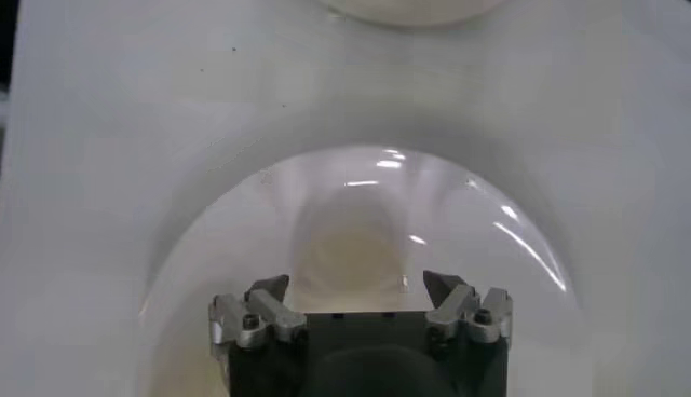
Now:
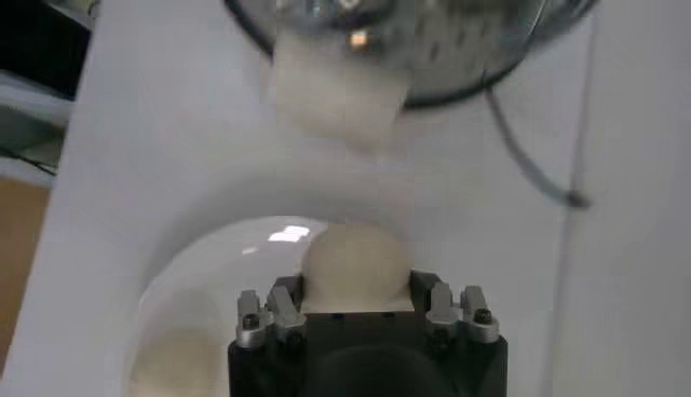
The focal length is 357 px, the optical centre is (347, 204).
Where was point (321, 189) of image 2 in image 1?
[376, 116]
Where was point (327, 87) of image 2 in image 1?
out of view
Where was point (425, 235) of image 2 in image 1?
[533, 162]
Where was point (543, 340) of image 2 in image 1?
out of view
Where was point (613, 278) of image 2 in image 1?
out of view
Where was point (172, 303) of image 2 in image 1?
[191, 301]
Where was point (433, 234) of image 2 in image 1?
[543, 159]
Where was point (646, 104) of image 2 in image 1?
out of view
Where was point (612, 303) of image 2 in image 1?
out of view
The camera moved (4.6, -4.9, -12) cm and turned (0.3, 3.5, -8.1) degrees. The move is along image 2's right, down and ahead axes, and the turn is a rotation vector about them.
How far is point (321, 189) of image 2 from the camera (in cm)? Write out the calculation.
Same point in image 1: (376, 116)
Lens distortion: small
Corrected for the turn = (376, 116) rotated by (-0.3, -3.5, 8.1) degrees = (366, 122)
Disparity in y = 122 − 189 = -67 px
Pixels from centre = 122 − 204 = -82 px
Depth = (focal length × move down − pixels from centre × move ahead) / disparity = (357 × (-4.9) − (-82) × (-12)) / (-67) = (-1749.3 − 984) / (-67) = -2733.3 / (-67) = 40.8 cm
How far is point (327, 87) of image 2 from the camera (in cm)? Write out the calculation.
Same point in image 1: out of view, so can't triangulate
Depth ≈ 21.1 cm
